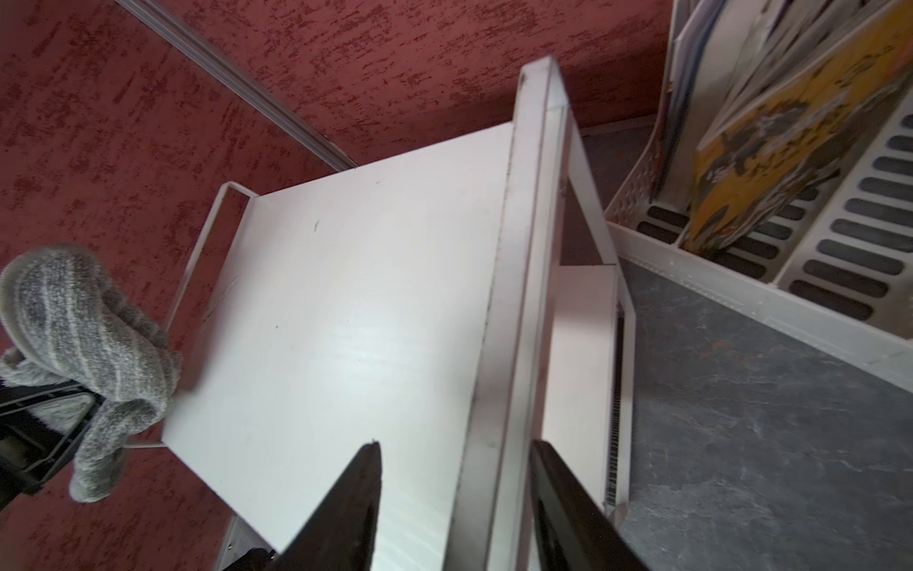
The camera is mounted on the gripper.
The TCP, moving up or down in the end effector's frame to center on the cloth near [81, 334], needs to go 2.5 cm down.
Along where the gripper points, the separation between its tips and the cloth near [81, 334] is 9.2 cm.
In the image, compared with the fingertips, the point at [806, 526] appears lower.
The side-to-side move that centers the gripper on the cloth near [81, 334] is 22.2 cm left.
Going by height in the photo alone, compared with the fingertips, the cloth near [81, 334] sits higher.
